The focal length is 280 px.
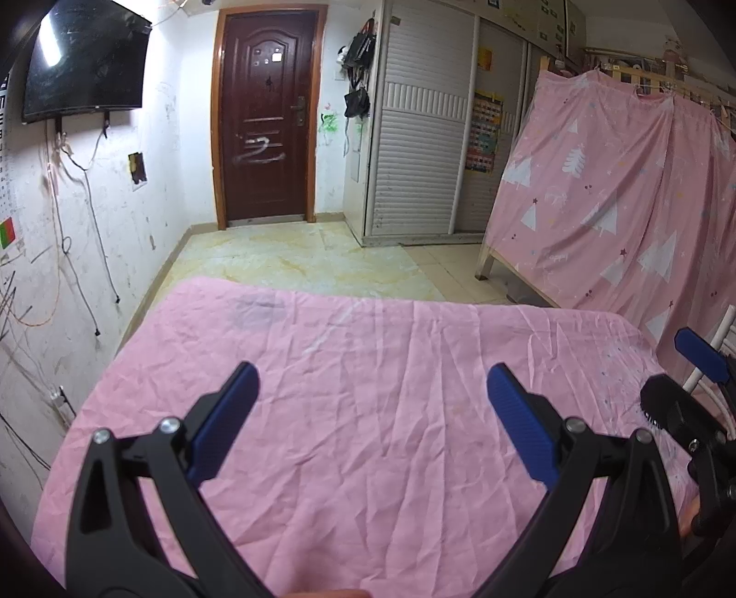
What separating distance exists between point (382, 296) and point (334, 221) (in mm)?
1219

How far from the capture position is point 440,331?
24.3 cm

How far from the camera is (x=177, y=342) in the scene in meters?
0.196

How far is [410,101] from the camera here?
62.66 inches

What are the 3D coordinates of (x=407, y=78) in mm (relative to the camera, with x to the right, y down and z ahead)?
(235, -1411, 1490)

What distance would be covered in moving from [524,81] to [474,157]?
3.076ft

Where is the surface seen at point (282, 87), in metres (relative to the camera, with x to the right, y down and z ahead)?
(-0.728, -1.658, 1.790)

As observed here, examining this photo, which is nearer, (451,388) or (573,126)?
(451,388)

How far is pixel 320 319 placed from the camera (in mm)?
244

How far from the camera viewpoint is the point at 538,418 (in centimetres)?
7.0

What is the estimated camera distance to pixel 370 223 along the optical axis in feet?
6.716

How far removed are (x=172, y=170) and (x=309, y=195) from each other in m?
1.234

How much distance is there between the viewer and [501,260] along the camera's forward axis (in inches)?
64.37

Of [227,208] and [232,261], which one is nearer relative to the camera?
[232,261]

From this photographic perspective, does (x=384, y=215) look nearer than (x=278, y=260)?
No

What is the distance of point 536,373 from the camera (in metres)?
0.207

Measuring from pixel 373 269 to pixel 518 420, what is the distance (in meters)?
1.793

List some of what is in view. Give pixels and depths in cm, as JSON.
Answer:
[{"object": "pink sheet", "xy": [368, 368], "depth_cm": 20.4}]
